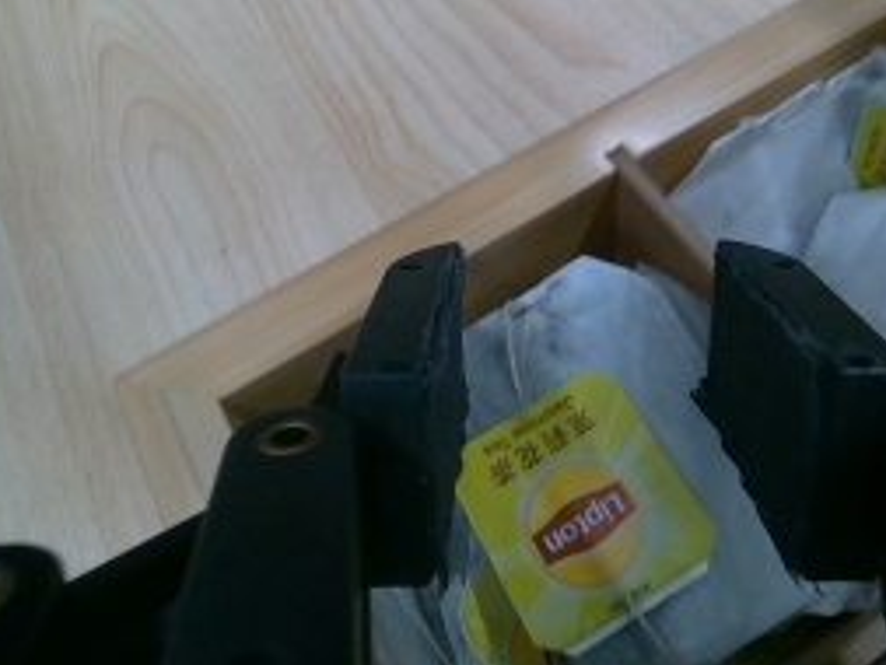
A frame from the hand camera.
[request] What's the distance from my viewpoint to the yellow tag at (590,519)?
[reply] approx. 10.1 centimeters
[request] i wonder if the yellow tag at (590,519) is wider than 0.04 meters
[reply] no
